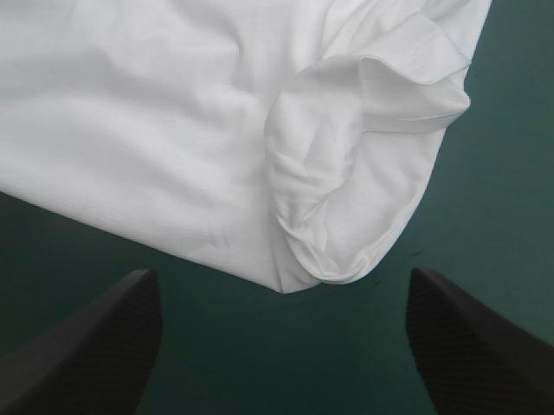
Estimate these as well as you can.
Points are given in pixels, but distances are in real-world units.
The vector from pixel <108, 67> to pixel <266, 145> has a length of 0.128 m.
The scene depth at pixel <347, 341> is 0.279 m.
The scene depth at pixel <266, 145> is 0.267 m.
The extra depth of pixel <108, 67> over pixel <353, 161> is 0.044 m.
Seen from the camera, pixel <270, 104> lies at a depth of 0.280 m.
